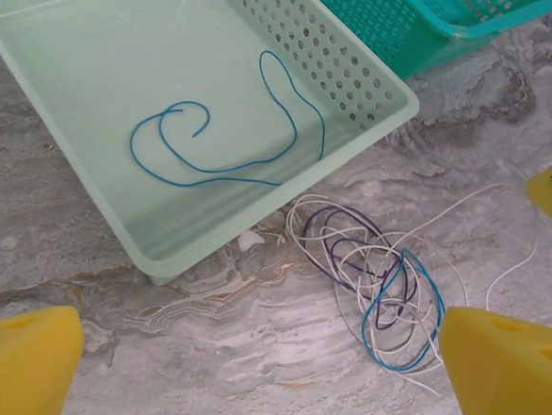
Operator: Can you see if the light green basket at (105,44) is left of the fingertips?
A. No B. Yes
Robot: B. Yes
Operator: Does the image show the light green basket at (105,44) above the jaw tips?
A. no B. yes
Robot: B. yes
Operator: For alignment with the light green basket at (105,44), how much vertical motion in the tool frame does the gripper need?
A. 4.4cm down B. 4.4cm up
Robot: B. 4.4cm up
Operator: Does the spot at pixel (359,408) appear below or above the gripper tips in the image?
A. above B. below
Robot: B. below
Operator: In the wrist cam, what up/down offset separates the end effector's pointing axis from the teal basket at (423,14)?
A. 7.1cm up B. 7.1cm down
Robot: A. 7.1cm up
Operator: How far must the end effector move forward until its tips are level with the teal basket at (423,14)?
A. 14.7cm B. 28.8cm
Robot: B. 28.8cm
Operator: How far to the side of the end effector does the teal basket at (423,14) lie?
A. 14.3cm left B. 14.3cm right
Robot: B. 14.3cm right
